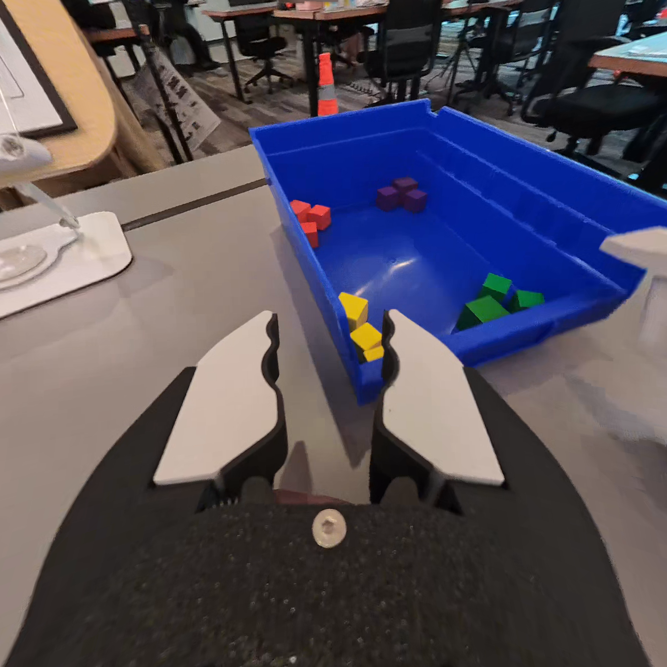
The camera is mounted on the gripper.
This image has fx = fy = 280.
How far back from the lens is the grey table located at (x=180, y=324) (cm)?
About 26.4 cm
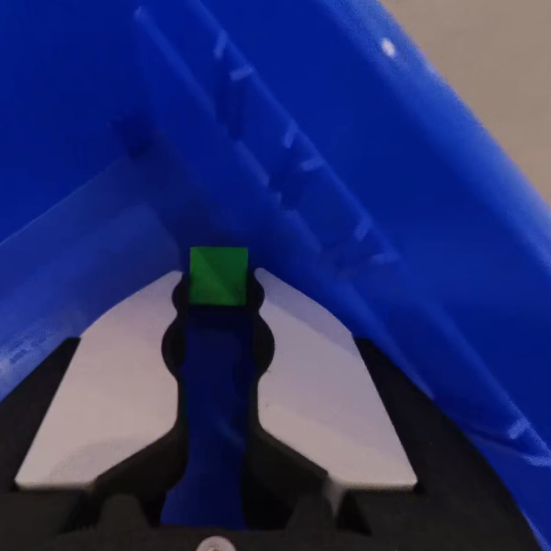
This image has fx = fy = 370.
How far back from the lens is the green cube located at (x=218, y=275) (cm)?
About 12.7 cm
